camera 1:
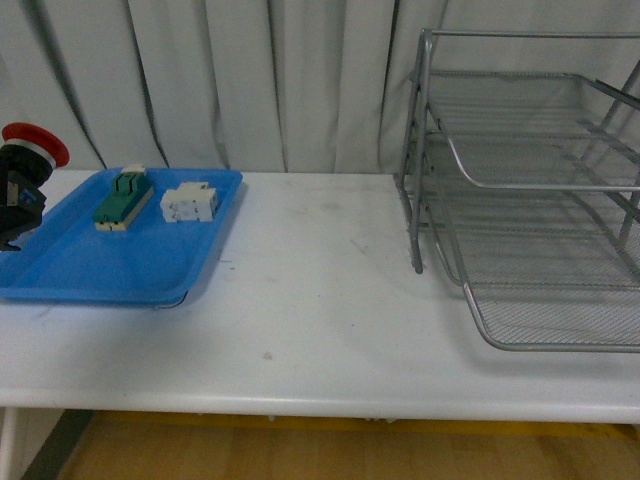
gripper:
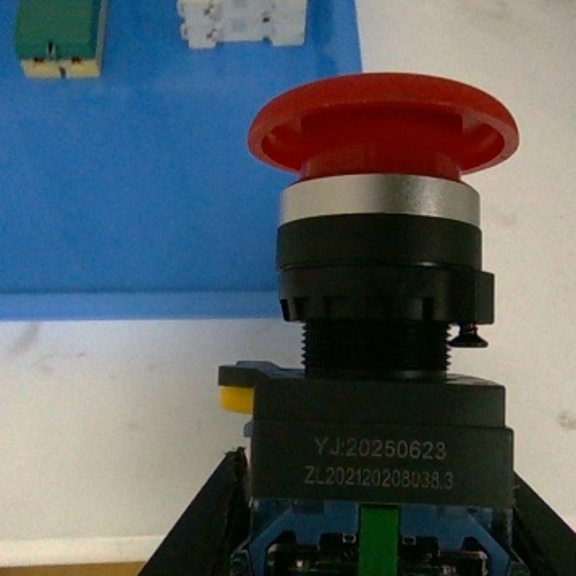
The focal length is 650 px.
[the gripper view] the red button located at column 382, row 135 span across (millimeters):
11
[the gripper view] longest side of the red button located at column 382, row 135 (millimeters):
32
